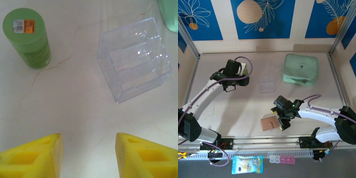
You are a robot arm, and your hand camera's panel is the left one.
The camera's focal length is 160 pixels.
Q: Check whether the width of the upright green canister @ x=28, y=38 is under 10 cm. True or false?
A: True.
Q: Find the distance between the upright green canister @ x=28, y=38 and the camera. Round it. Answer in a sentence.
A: Looking through the camera, the upright green canister @ x=28, y=38 is about 0.18 m away.
